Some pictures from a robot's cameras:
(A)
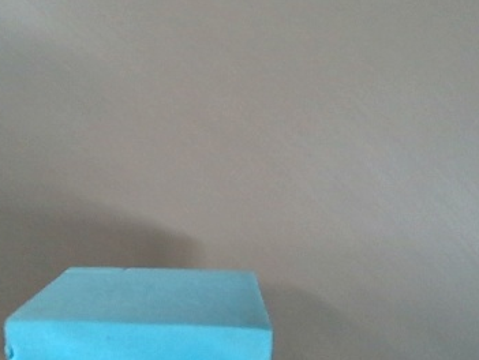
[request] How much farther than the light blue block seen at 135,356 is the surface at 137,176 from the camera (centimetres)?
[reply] 9.6cm
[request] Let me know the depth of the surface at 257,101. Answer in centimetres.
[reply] 21.1cm
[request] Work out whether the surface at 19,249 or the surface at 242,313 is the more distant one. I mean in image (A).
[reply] The surface at 19,249
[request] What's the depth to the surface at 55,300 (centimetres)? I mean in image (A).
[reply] 12.6cm
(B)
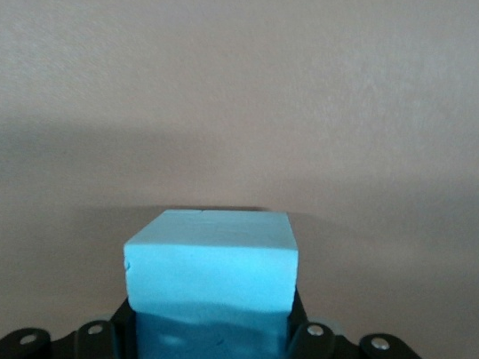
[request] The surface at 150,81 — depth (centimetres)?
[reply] 17.5cm
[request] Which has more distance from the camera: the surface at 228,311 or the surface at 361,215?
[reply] The surface at 361,215
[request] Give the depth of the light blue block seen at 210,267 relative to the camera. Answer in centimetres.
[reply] 11.4cm
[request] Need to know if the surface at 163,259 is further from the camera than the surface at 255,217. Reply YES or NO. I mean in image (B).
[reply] NO
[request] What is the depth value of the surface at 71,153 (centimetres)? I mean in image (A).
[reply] 20.4cm
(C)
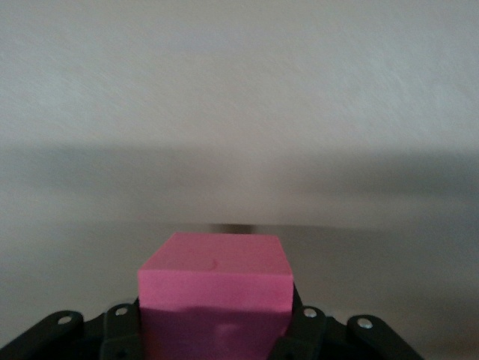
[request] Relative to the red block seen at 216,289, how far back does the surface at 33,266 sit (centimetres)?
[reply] 9.9cm
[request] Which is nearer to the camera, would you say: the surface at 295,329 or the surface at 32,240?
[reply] The surface at 295,329
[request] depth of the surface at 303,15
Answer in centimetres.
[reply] 17.3cm
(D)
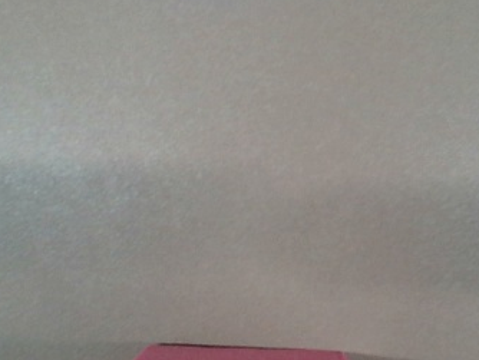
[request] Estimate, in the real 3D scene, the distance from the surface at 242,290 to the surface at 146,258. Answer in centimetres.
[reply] 3.1cm
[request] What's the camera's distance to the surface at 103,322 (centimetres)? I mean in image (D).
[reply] 17.2cm
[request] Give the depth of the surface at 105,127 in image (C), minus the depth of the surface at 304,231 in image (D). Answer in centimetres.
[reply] 2.7cm
